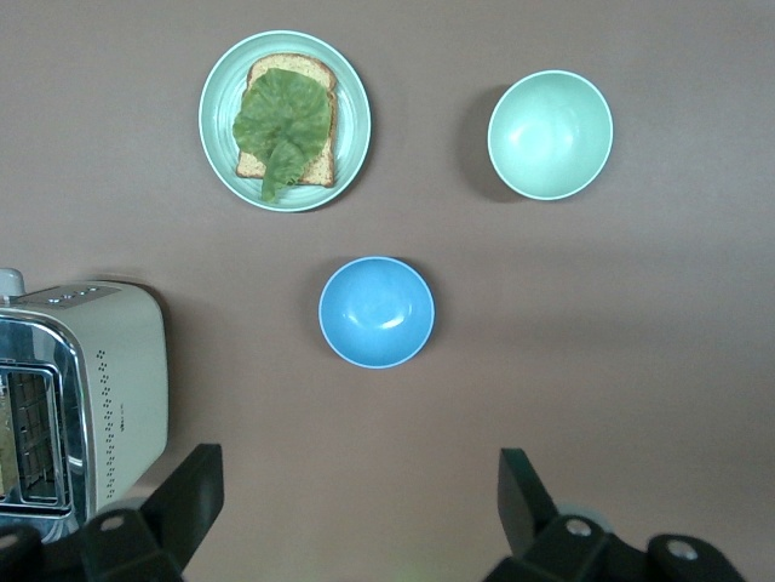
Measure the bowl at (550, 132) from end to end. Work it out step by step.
Real span ≈ 13.6 cm
Edges: (550, 70), (550, 199)
Apparent span = 199 - 70 = 129 px
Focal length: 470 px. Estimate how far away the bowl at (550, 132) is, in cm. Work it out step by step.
Distance from the camera = focal length · real span / apparent span = 470 · 13.6 / 129 = 49.6 cm
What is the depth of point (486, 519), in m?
0.66
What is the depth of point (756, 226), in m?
0.57
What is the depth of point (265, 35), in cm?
52.6
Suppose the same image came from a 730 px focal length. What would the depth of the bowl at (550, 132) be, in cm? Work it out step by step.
Distance from the camera = focal length · real span / apparent span = 730 · 13.6 / 129 = 77.0 cm
